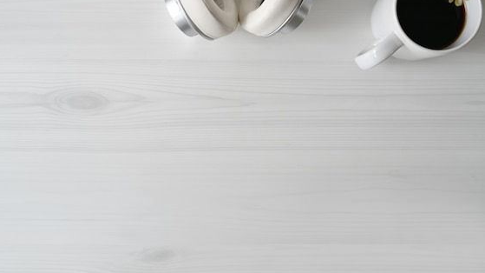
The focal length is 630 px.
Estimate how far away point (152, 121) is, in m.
0.60
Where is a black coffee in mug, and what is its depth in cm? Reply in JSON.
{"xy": [429, 14], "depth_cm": 57.6}
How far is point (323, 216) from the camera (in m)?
0.61
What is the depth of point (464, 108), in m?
0.62
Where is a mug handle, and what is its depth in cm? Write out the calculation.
Pixel: (378, 51)
Endpoints: (357, 64), (399, 38)
Size in pixels = √((399 − 357)² + (64 − 38)²) = 49 px
True size ≈ 4.4 cm
Depth = focal length × true size / size in pixels = 630 × 4.4 / 49 = 56.6 cm
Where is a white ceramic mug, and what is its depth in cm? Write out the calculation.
Pixel: (402, 40)
Endpoints: (355, 57), (481, 10)
Size in pixels = √((481 − 355)² + (57 − 10)²) = 134 px
True size ≈ 12.2 cm
Depth = focal length × true size / size in pixels = 630 × 12.2 / 134 = 57.4 cm
